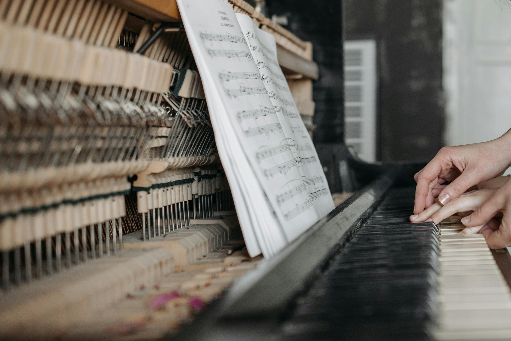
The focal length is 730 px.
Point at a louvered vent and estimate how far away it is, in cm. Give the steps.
Position in the image: (360, 97)
Opposite edges: (358, 41), (362, 158)
Size in the image = √((362 - 358)² + (158 - 41)²) = 117 px
True size ≈ 49.3 cm
Depth = focal length × true size / size in the image = 730 × 49.3 / 117 = 307.6 cm
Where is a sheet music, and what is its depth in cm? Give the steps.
Position in the image: (288, 113)
Opposite edges: (247, 15), (326, 213)
Size in the image = √((326 - 247)² + (213 - 15)²) = 213 px
True size ≈ 31.9 cm
Depth = focal length × true size / size in the image = 730 × 31.9 / 213 = 109.3 cm
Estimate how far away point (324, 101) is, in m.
1.57
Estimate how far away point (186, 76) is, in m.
0.92
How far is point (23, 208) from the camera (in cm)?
70.4
